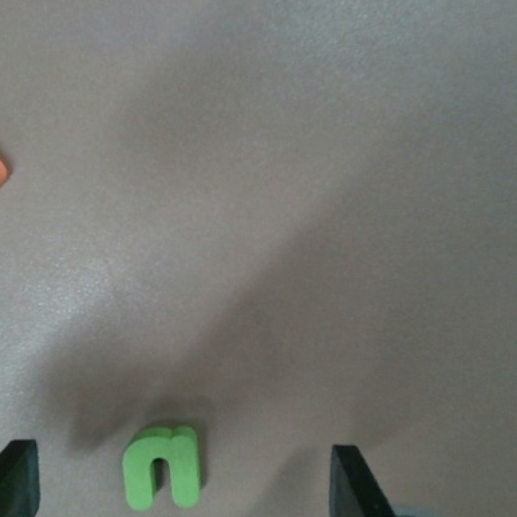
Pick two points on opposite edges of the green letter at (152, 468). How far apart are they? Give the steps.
Physical size ≈ 2.4 cm
Opposite edges: (123, 470), (198, 465)
Size in pixels = √((198 − 123)² + (470 − 465)²) = 75 px
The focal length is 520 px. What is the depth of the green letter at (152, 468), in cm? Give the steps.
Depth = focal length × physical size ÷ size in pixels = 520 × 2.4 ÷ 75 = 16.6 cm
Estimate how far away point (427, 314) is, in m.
0.164
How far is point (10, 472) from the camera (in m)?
0.131
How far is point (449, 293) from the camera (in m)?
0.163
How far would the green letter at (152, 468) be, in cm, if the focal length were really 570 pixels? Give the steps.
Depth = focal length × physical size ÷ size in pixels = 570 × 2.4 ÷ 75 = 18.2 cm
